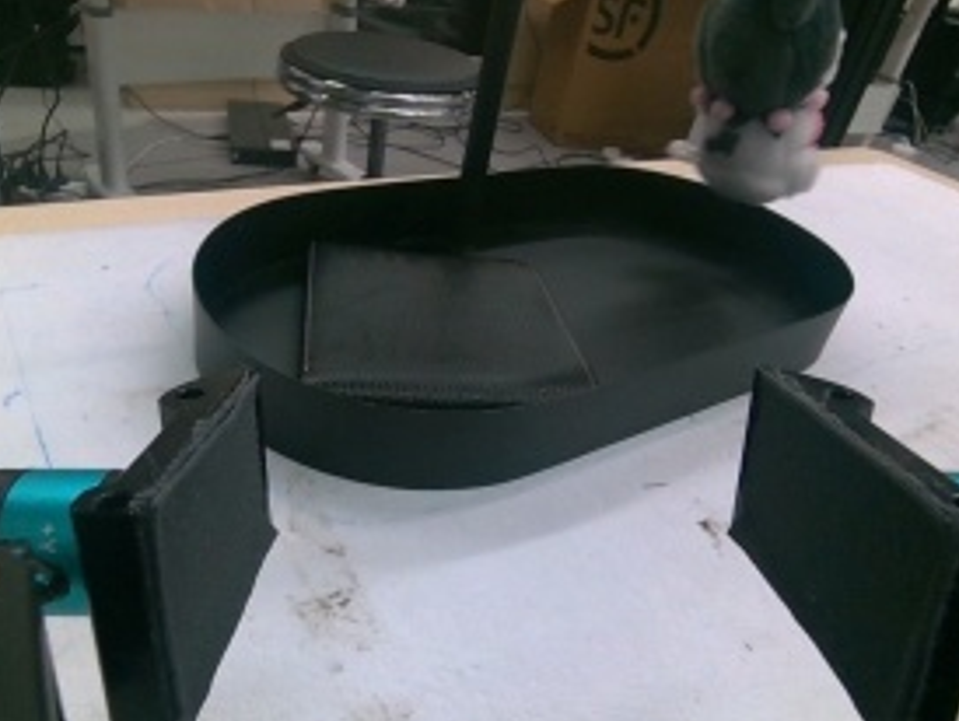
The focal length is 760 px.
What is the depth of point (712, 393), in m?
0.284
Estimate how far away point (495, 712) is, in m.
0.175
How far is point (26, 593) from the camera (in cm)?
6.4
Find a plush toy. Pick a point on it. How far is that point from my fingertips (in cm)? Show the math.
Where the fingertips would meet: at (502, 463), depth ≈ 11.4 cm
Plush toy: at (768, 40), depth ≈ 33.1 cm
Forward = object depth - fingertip depth = 33.1 - 11.4 = 21.7 cm
Right of the fingertips ≈ 13.5 cm
Down from the fingertips ≈ -17.1 cm
Distance = √(forward² + right² + down²) = √(21.7² + 13.5² + (-17.1)²) = 30.7 cm
